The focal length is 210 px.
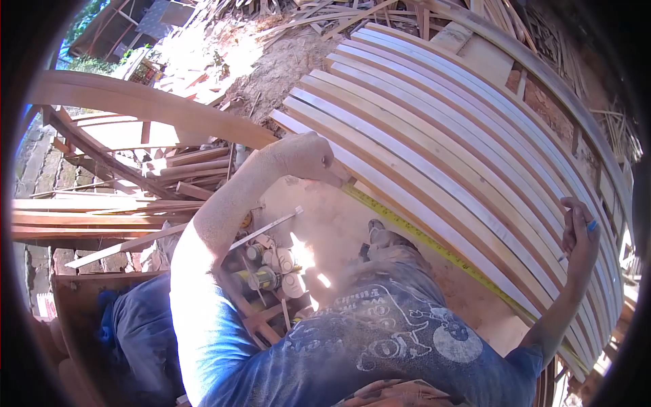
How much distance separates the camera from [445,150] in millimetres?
450

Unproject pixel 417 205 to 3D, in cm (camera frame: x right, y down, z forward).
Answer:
(19.6, -1.0, 44.7)

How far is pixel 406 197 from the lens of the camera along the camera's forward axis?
1.506 feet

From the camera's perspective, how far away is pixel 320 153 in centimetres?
33.4

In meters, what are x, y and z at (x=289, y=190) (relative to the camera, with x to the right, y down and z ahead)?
(-0.313, -0.148, 1.543)

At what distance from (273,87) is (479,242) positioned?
1.89 m

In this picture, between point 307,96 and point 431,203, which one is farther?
point 307,96

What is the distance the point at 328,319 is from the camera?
0.25 metres

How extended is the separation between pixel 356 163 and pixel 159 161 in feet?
5.59

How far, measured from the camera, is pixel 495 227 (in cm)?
39.4

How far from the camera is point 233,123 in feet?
4.56

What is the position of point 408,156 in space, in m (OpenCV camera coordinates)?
(0.188, -0.131, 0.474)

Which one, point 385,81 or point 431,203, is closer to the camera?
point 431,203

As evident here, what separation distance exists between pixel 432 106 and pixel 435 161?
0.17 meters

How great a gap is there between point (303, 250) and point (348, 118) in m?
1.11

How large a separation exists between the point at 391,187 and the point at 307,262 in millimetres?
1094

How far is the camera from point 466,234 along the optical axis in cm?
41.0

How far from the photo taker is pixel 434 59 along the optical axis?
19.41 inches

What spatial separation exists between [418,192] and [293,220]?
119.1 cm

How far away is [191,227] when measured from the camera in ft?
0.82

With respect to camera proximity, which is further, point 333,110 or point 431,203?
point 333,110
